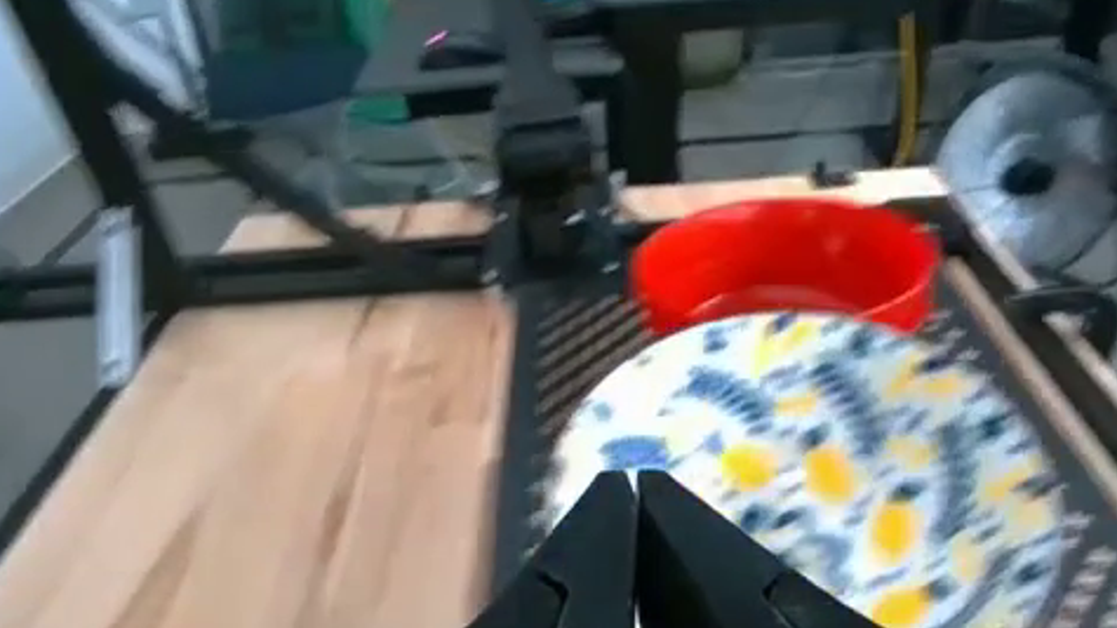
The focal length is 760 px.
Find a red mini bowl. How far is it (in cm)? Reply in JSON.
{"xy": [784, 252], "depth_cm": 36.7}
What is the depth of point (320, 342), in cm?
67.1
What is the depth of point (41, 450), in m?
0.595
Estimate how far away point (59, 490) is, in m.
0.549
